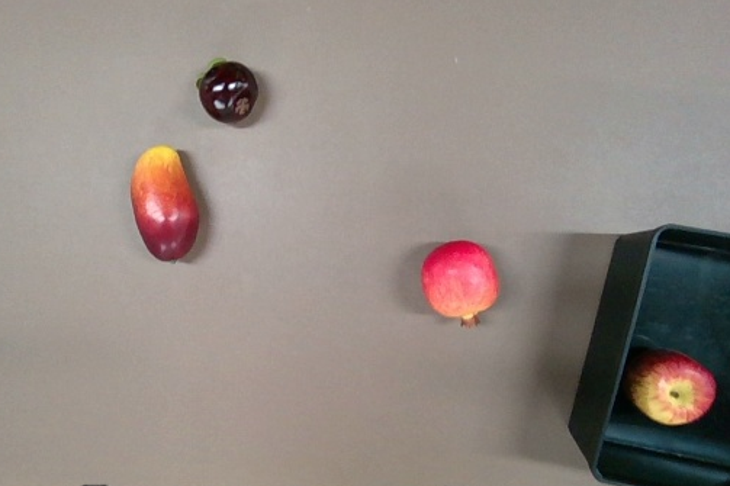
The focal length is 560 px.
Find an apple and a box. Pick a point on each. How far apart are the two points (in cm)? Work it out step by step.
Apple: pixel (669, 385), depth ≈ 53.3 cm
Box: pixel (685, 290), depth ≈ 57.9 cm
Difference across the image ≈ 10.2 cm
Depth difference = 57.9 - 53.3 = 4.6 cm
Straight-line distance = √(difference across the image² + depth difference²) = √(10.2² + 4.6²) = 11.2 cm
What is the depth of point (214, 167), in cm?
62.3
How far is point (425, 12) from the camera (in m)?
0.57
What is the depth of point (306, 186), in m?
0.61
